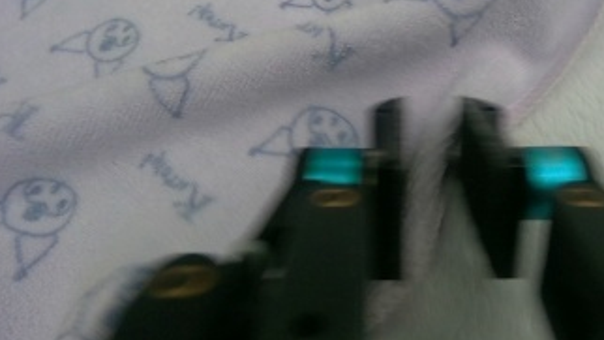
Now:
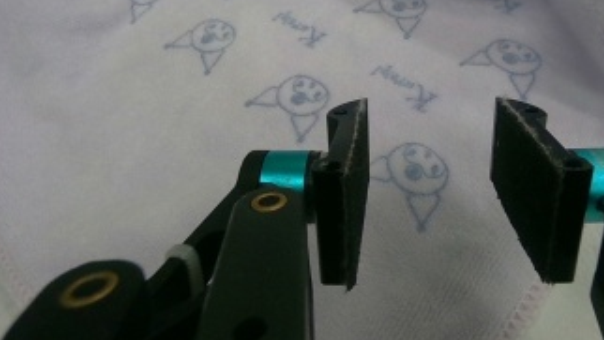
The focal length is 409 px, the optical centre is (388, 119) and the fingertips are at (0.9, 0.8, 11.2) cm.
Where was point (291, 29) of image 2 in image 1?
[207, 26]
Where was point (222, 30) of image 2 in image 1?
[123, 33]
